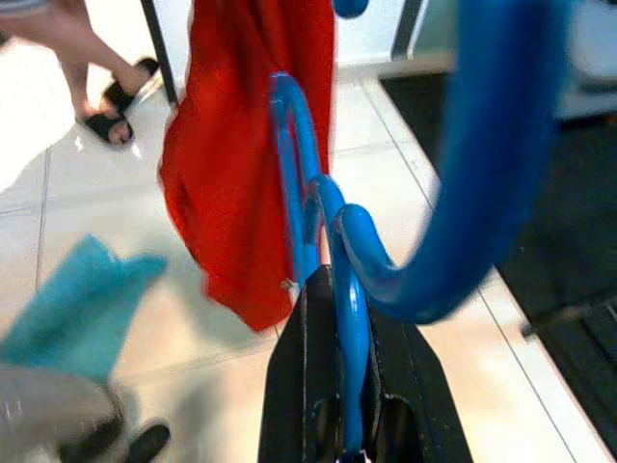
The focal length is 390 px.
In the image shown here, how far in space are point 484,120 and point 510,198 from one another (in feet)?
0.037

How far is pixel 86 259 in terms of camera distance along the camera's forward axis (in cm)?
101.3

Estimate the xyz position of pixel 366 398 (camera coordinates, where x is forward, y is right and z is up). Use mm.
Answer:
(68, 10, -30)

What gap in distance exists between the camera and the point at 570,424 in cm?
89.0

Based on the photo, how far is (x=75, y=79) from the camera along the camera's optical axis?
1.104 m

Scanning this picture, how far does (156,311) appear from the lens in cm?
95.7

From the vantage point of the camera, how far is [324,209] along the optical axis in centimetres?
8.5

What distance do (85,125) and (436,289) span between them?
1.397 m

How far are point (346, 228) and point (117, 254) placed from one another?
109.8 cm

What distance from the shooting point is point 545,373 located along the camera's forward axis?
94.0 centimetres

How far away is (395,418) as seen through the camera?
0.065 meters

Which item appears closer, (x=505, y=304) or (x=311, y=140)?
(x=311, y=140)

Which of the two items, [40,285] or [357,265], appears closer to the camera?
[357,265]

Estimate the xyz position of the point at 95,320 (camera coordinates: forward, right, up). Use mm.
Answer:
(930, -511, -226)

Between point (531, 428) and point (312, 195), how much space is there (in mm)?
1034

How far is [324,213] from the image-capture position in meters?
0.084

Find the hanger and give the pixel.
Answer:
(328, 222)

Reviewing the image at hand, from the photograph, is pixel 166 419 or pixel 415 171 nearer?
pixel 166 419
